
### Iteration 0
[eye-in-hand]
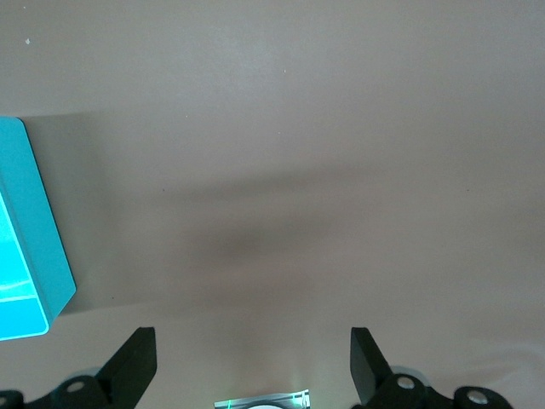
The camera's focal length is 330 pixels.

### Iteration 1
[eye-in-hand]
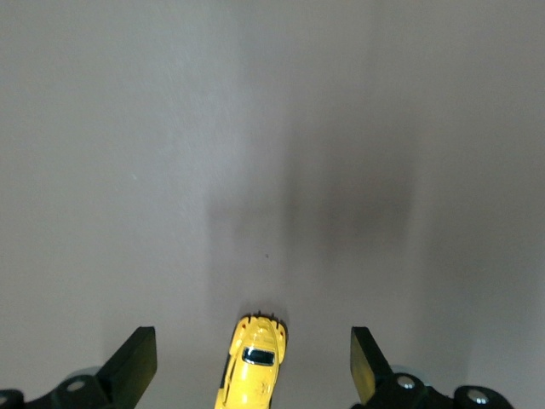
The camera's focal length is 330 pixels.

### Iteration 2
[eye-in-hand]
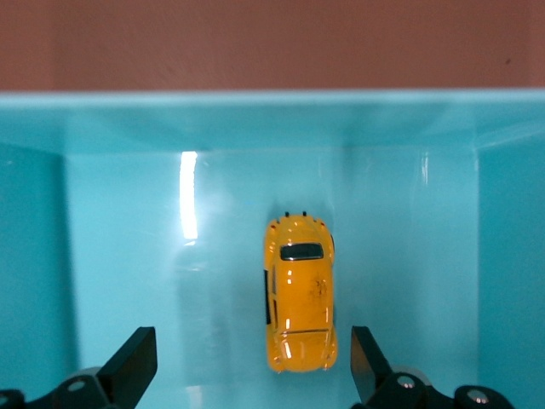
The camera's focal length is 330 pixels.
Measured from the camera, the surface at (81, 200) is 22 centimetres away.
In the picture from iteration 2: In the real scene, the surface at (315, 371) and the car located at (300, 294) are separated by 8 centimetres, point to point.
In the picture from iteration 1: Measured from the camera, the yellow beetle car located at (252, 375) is 26 centimetres away.
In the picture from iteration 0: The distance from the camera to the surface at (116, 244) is 56 centimetres.
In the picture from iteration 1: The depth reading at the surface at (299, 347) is 29 centimetres.
